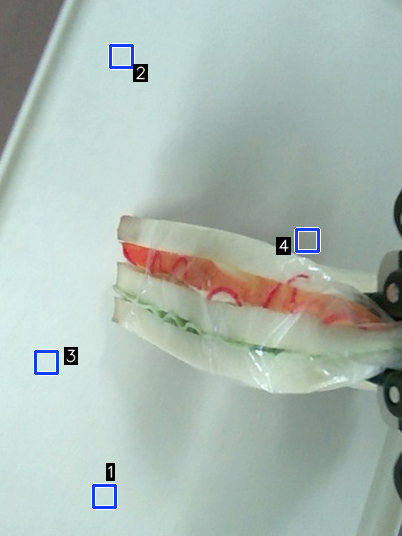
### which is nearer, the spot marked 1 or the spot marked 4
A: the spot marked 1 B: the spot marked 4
A: the spot marked 1

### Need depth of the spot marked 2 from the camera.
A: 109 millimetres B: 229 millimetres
B: 229 millimetres

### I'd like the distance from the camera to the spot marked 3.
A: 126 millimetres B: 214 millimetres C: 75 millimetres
B: 214 millimetres

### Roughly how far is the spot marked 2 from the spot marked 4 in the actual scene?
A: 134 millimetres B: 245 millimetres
A: 134 millimetres

